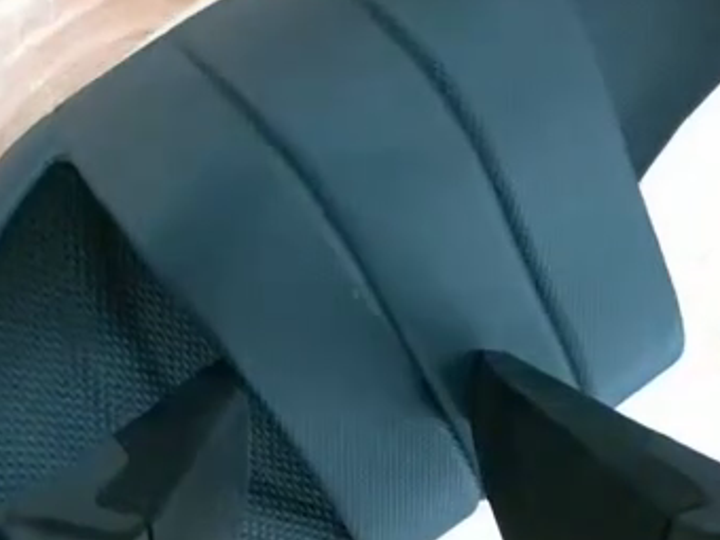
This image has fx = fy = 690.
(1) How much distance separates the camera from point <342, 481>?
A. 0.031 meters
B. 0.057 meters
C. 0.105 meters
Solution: C
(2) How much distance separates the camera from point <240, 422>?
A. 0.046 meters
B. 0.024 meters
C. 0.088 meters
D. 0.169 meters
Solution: C
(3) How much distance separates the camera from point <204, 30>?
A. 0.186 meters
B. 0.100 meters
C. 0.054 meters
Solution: B
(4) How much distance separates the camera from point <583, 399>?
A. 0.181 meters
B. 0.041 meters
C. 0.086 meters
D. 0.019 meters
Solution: C
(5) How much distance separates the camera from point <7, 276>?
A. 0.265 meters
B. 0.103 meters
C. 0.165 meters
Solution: B
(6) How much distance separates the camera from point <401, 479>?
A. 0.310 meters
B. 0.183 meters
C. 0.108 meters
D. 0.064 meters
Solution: C
